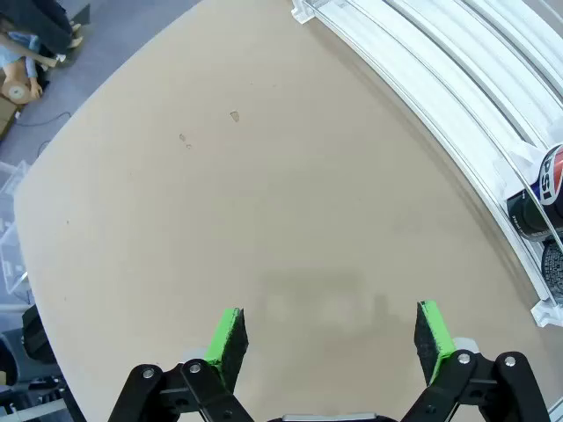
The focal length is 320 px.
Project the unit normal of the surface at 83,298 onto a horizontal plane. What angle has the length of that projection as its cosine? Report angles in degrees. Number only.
90
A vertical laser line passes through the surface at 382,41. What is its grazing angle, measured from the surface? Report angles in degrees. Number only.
88
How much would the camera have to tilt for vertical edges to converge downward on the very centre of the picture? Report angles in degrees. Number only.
17
